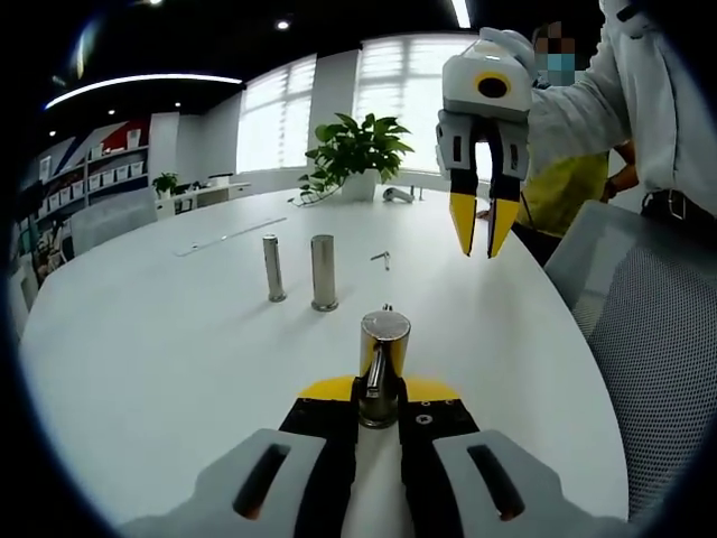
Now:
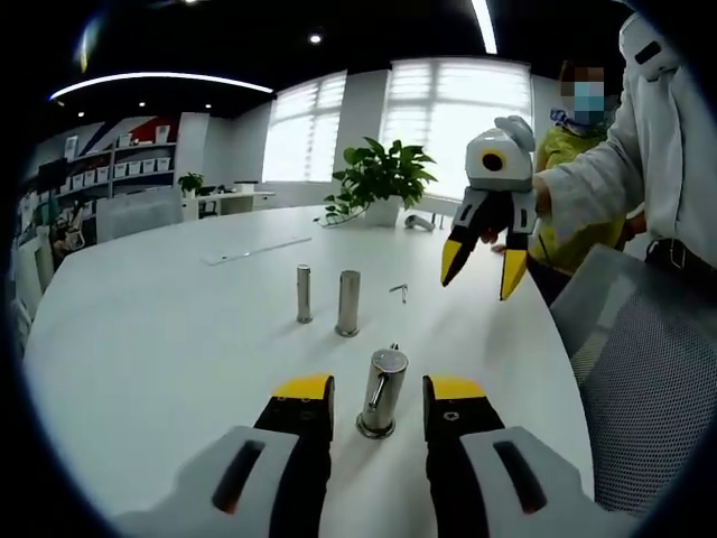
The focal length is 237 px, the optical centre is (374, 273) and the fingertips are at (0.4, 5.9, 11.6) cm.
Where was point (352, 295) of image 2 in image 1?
[327, 262]
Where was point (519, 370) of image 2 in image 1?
[522, 332]
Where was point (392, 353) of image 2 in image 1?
[387, 315]
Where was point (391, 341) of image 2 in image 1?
[382, 303]
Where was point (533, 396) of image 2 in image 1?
[543, 359]
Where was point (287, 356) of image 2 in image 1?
[261, 339]
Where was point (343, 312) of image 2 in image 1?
[318, 283]
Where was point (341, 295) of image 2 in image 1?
[313, 264]
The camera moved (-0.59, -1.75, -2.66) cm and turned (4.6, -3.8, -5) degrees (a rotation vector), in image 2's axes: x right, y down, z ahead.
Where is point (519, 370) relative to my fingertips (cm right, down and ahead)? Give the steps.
Match in image 1: (522, 332)
Lens distortion: too large to triangulate
Estimated depth ~ 19.8 cm
Right of the camera ~ 15.0 cm
Down from the camera ~ 10.1 cm
From the fingertips = (right, down, depth) - fingertips = (15.0, 10.1, 19.8) - (0.4, 5.9, 11.6) = (14.6, 4.2, 8.2) cm
Is that point where the fingertips would close? no
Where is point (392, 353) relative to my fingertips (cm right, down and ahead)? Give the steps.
Match in image 1: (387, 315)
Lens distortion: too large to triangulate
Estimated depth ~ 12.2 cm
Right of the camera ~ 1.0 cm
Down from the camera ~ 4.3 cm
From the fingertips = (right, down, depth) - fingertips = (1.0, 4.3, 12.2) - (0.4, 5.9, 11.6) = (0.6, -1.6, 0.6) cm
Is that point where the fingertips would close? maybe
